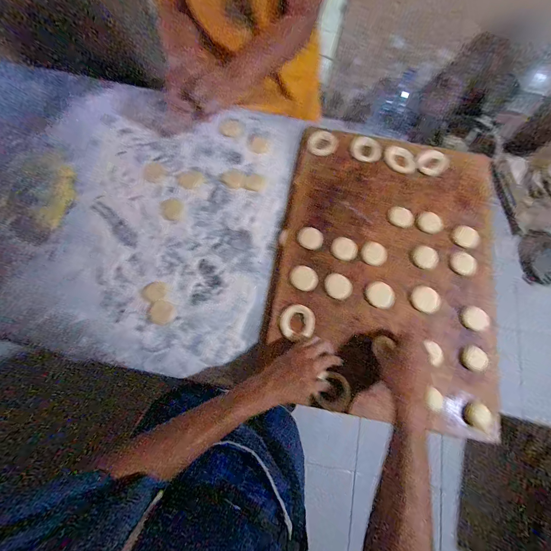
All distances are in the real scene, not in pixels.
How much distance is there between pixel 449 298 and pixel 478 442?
25.1cm

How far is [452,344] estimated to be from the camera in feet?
1.683

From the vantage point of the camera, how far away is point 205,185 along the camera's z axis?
61.6 centimetres

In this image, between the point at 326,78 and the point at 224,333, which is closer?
the point at 224,333

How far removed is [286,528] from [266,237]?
0.485m

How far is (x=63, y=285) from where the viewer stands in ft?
1.828

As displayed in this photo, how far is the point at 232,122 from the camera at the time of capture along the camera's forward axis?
66.0cm

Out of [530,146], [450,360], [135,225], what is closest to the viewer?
[450,360]

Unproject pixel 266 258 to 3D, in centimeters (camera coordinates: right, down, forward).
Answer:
(-1.8, -3.5, 57.8)

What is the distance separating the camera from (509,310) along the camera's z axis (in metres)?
1.634

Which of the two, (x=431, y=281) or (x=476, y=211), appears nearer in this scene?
(x=431, y=281)

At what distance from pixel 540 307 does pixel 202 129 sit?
194.4cm

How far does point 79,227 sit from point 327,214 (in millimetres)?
530

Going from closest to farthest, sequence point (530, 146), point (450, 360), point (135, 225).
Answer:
point (450, 360) → point (135, 225) → point (530, 146)

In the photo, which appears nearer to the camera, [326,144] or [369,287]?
[369,287]

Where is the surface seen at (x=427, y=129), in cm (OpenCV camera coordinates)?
(86.0, -82.6, 156.3)

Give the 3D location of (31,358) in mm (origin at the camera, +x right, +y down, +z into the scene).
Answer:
(-427, 145, 482)

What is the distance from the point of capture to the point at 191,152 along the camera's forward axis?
645 millimetres

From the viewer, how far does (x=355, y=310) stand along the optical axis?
1.733ft

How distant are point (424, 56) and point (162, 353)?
73.44 inches

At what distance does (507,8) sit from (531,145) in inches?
29.12

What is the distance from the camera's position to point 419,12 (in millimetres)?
1343

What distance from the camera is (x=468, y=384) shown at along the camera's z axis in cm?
48.9
